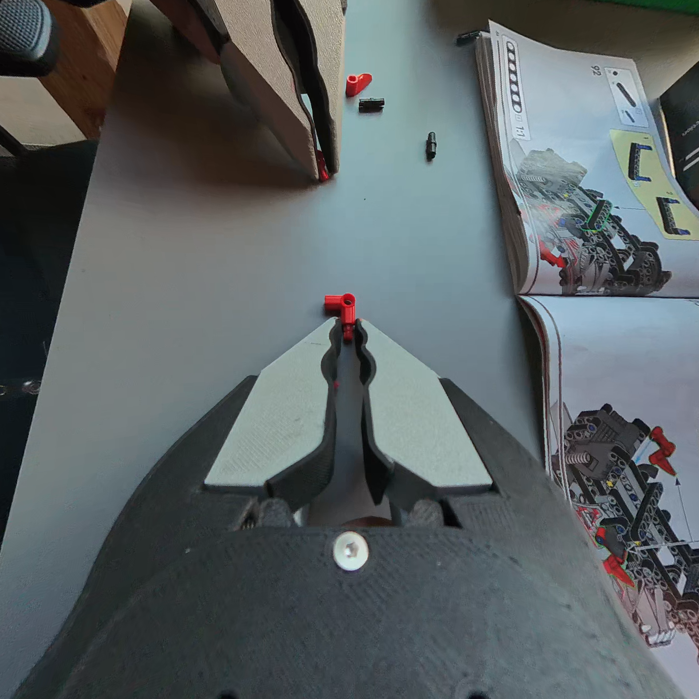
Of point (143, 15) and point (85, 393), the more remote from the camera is point (143, 15).
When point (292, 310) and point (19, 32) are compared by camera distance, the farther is point (19, 32).
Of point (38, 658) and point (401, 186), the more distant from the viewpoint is point (401, 186).
